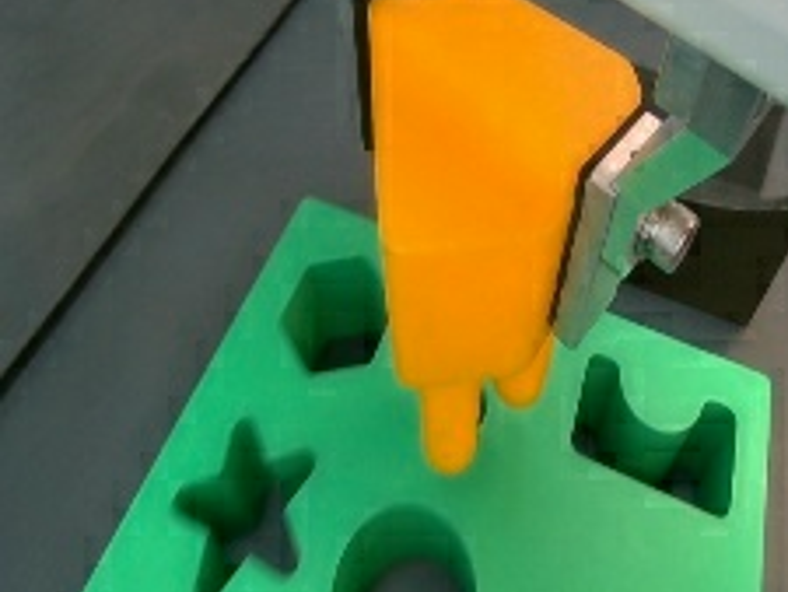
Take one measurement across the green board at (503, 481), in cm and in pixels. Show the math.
Actual size ≈ 24.5 cm
Endpoints: (148, 481), (765, 481)
Size in the image = 765 − 148 = 617 px
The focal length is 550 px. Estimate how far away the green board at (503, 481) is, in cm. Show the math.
Depth = focal length × actual size / size in the image = 550 × 24.5 / 617 = 21.8 cm
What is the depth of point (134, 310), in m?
0.322
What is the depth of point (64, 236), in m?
0.322
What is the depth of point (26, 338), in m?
0.307
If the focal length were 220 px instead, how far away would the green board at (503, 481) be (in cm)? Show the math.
Depth = focal length × actual size / size in the image = 220 × 24.5 / 617 = 8.7 cm
